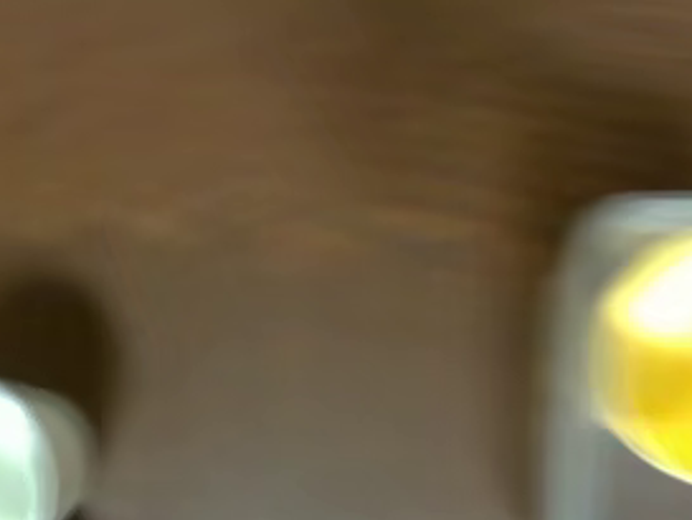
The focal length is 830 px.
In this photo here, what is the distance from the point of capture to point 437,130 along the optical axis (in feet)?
1.20

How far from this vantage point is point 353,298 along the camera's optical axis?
0.36m

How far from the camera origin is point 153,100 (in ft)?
1.20

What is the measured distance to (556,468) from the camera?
13.66 inches

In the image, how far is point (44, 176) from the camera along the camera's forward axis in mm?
362

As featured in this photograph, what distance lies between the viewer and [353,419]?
13.75 inches

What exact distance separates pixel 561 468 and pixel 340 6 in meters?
0.22

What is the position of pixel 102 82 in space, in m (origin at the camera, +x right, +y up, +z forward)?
(-0.110, 0.080, 0.368)

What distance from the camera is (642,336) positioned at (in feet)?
0.91

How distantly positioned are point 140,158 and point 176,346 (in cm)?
8.5

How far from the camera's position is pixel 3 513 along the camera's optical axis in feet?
1.10

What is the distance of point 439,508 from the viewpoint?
1.131ft

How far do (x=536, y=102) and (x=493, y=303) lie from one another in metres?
0.09

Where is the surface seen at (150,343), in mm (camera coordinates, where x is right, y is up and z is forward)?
(-86, -37, 353)

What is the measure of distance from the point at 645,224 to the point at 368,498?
0.537ft

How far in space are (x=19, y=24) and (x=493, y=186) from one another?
0.23 metres

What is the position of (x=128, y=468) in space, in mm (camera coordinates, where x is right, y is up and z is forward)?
(-95, -90, 346)

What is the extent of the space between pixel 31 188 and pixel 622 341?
0.25m
